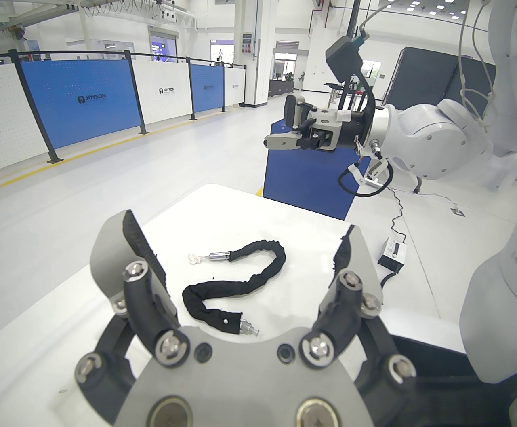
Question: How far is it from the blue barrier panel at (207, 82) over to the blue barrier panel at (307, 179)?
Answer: 423.2cm.

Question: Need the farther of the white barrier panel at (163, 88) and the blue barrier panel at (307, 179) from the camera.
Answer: The white barrier panel.

